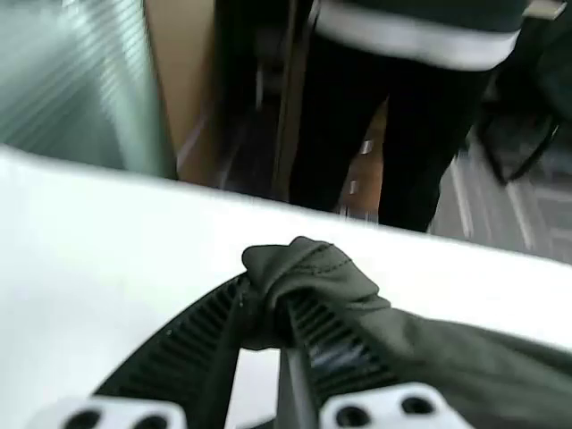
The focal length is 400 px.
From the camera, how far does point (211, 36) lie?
149.0 centimetres

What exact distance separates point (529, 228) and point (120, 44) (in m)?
1.533

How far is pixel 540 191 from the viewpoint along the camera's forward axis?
5.651 ft

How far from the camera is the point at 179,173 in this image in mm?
1398

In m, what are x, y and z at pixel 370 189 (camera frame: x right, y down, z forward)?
(0.302, -0.086, 1.431)

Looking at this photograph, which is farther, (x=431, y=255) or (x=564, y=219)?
(x=564, y=219)

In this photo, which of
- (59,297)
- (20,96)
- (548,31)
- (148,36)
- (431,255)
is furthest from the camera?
(548,31)

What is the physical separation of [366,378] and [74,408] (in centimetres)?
5.6

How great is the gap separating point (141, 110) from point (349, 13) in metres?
0.643

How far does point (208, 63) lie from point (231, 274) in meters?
1.230

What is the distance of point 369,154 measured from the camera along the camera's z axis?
4.455 ft

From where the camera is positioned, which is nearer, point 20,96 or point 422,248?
point 422,248

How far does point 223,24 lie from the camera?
158.9 cm

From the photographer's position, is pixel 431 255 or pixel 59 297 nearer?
pixel 59 297

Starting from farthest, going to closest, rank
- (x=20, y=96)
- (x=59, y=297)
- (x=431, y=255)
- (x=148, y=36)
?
(x=148, y=36)
(x=20, y=96)
(x=431, y=255)
(x=59, y=297)

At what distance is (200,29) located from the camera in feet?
4.560

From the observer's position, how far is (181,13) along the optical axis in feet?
4.034

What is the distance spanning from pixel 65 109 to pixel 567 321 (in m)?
0.931

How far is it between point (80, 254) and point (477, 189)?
5.255 feet

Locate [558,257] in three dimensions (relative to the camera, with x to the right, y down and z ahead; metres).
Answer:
(0.996, 0.159, 1.478)

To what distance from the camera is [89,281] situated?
17.51 inches

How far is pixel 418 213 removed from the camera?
111.0 centimetres

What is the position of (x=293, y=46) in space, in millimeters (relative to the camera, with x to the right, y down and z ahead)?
(24, -485, 1169)
